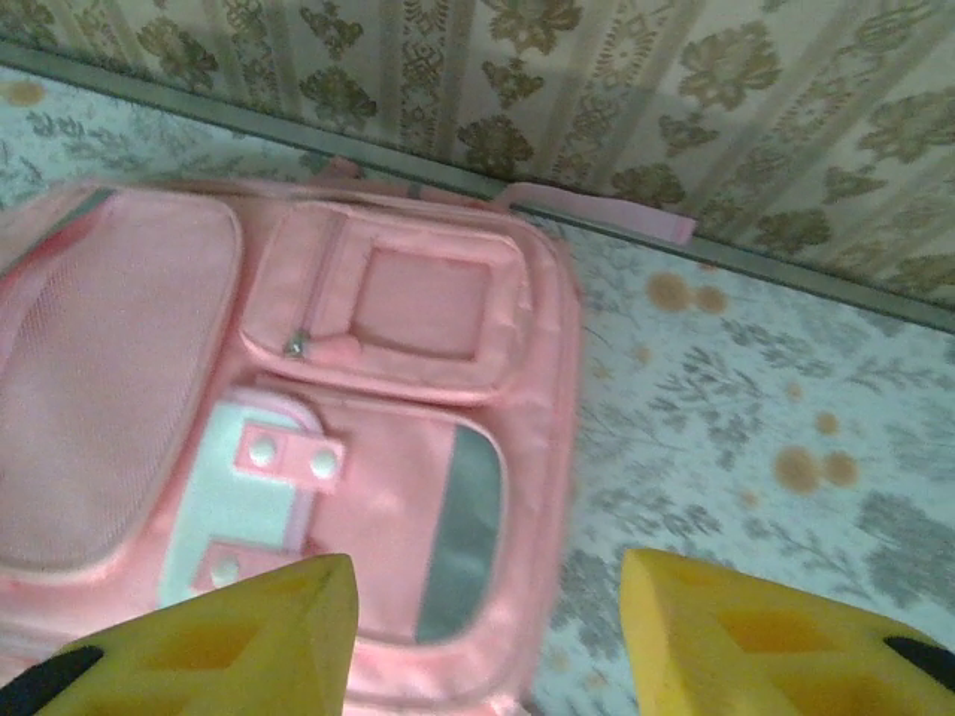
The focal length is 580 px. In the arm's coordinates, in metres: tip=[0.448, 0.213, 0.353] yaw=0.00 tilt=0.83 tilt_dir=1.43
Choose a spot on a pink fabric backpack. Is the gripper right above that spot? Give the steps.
Pink fabric backpack: pixel (403, 315)
Going straight down, the gripper lands at: (423, 588)
Offset right in the picture ≈ -0.013 m
Offset up in the picture ≈ 0.147 m
Picture right, in the arm's axes = (cos(yaw), sin(yaw)) = (cos(0.00), sin(0.00)) = (1.000, 0.000)
Picture up, in the arm's axes = (-sin(yaw), cos(yaw)) = (0.000, 1.000)
Move = offset right × picture right + offset up × picture up = -0.013 × (1.000, 0.000) + 0.147 × (0.000, 1.000) = (-0.013, 0.147) m
Target = tip + move = (0.448, 0.213) + (-0.013, 0.147) = (0.435, 0.360) m
Distance to move = √((-0.013)² + 0.147²) = 0.148 m
Lined up (within 0.02 m)? 0.148 ≥ 0.02, so no
